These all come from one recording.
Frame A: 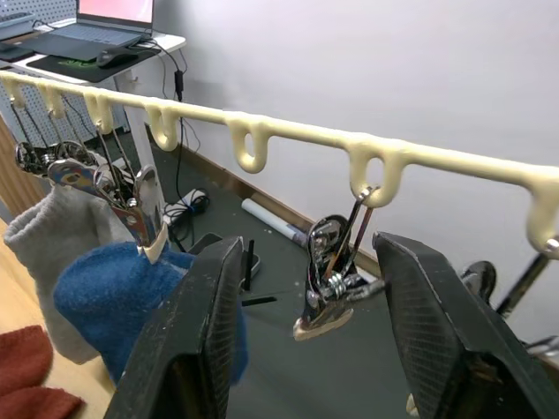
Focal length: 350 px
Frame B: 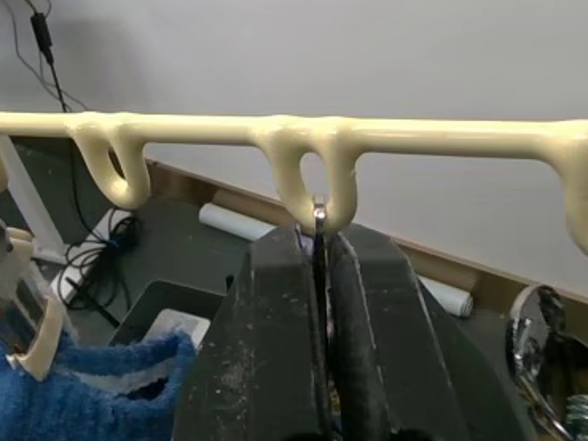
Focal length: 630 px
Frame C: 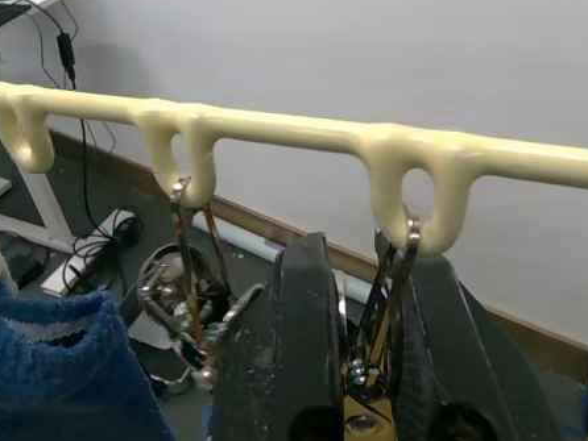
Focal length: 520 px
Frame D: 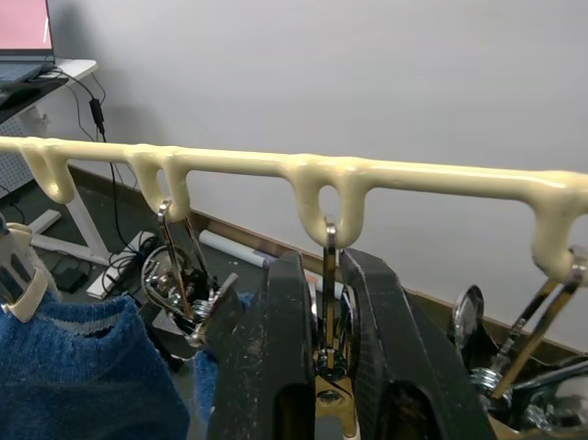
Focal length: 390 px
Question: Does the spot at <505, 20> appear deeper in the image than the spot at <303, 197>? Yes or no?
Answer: yes

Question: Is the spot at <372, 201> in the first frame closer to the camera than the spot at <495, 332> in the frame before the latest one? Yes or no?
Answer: no

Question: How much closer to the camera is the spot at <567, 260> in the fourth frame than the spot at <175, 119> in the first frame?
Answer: 0.046 m

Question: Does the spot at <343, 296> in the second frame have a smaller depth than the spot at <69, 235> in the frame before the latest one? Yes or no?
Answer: yes

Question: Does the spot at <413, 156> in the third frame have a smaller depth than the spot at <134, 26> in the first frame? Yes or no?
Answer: yes

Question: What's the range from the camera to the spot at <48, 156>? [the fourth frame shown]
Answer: about 0.118 m

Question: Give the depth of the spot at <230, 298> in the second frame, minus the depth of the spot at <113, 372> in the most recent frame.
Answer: -0.081 m

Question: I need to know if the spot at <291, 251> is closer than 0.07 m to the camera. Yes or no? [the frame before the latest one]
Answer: no

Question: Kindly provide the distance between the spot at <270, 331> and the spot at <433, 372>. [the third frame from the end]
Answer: about 0.018 m

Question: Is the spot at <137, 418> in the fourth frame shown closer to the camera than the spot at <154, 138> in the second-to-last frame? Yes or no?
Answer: no

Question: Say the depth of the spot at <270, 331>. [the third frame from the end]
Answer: about 0.071 m

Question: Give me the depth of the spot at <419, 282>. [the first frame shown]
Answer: about 0.074 m

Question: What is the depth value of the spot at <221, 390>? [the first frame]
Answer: about 0.069 m

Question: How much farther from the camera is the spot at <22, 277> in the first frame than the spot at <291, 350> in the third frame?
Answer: 0.304 m

